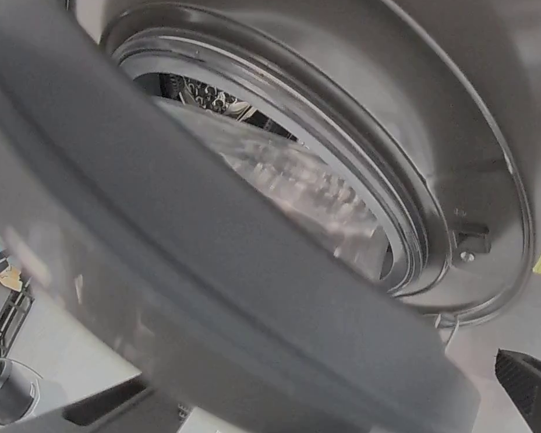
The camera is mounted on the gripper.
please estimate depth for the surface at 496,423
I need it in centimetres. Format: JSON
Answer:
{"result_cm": 35.4}
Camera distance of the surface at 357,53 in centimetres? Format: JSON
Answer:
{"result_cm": 9.1}
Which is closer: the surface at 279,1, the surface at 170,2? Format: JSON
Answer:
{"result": "surface at 279,1"}
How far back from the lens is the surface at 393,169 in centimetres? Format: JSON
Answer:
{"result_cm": 13.6}
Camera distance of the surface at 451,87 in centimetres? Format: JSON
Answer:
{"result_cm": 7.7}
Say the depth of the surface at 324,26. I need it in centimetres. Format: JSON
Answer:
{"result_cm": 9.0}
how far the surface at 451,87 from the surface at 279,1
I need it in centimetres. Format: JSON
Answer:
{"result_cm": 6.6}
